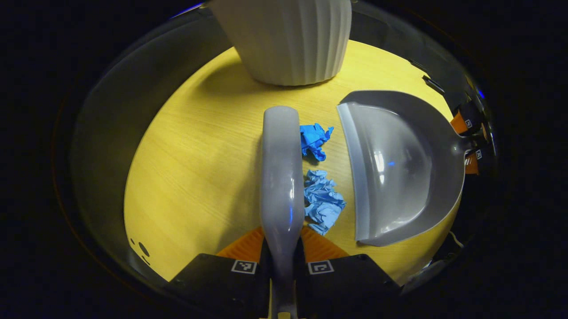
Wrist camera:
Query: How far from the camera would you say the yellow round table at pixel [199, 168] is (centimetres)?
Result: 18.5
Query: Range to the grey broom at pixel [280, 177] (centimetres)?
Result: 10.7
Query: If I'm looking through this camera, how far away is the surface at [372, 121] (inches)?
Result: 7.2
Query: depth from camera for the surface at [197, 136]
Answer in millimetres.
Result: 201
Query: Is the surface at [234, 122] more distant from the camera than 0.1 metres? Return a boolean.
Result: true
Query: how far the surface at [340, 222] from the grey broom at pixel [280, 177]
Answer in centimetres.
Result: 10.8
